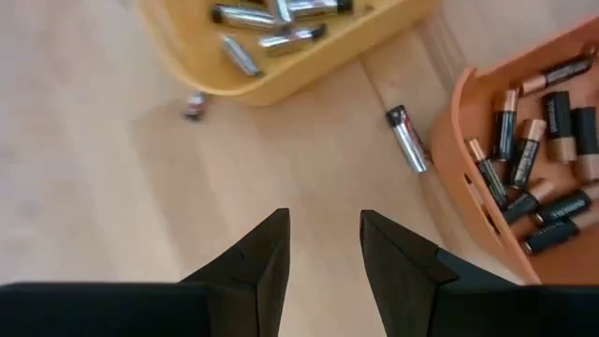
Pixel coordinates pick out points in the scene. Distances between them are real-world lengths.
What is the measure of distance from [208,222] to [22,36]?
225mm

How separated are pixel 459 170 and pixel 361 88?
9.8cm

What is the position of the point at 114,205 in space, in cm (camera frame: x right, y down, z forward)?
(-15.0, 2.7, 24.1)

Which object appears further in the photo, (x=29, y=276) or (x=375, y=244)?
(x=29, y=276)

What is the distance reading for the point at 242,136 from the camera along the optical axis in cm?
23.6

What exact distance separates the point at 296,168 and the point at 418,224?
0.326 ft

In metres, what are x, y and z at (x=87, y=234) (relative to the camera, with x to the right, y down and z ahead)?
(-0.172, 0.051, 0.241)

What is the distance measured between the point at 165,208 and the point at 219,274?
199mm

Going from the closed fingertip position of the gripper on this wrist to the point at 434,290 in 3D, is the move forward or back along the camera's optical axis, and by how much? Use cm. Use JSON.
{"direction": "back", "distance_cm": 5.0}

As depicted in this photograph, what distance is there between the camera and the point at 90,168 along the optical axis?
24.4cm

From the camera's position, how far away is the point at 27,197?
247 mm

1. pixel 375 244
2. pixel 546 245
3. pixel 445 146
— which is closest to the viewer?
pixel 375 244

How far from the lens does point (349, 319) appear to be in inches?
8.76

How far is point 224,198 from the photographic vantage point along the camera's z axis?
0.769 feet

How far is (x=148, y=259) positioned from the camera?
0.236 metres

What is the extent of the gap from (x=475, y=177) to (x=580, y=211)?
0.117 meters

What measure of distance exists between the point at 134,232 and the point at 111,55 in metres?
0.146

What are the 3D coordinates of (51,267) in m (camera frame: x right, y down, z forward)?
(-0.203, 0.077, 0.242)

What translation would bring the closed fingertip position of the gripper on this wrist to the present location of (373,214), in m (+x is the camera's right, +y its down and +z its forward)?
(0.014, -0.004, -0.007)

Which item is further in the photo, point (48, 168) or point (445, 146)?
point (48, 168)

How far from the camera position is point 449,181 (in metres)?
0.194

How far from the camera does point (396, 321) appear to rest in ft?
0.254

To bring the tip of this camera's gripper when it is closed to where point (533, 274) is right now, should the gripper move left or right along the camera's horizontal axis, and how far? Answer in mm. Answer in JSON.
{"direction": "right", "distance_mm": 101}

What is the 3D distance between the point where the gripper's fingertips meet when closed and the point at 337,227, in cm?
12.0

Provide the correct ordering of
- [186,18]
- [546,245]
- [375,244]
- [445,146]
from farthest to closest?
[186,18]
[546,245]
[445,146]
[375,244]

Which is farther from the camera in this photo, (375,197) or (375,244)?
(375,197)

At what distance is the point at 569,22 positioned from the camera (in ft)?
0.730
